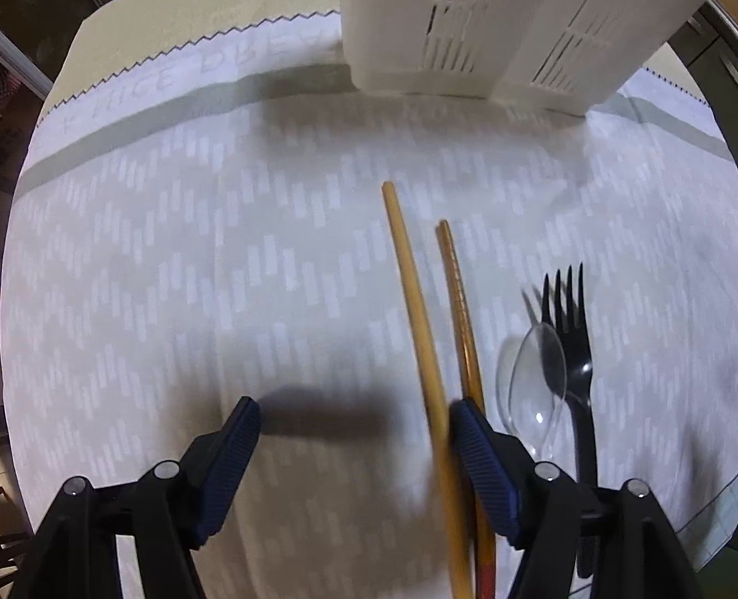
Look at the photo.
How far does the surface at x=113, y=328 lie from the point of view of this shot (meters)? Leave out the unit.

0.120

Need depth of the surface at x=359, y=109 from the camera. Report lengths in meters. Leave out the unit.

0.137

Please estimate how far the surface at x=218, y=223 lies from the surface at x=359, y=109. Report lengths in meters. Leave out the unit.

0.080

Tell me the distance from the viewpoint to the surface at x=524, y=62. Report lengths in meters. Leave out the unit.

0.108

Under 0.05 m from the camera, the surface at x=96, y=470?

No

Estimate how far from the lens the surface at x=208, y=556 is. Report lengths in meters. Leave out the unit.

0.108

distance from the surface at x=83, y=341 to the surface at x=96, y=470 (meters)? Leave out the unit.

0.064

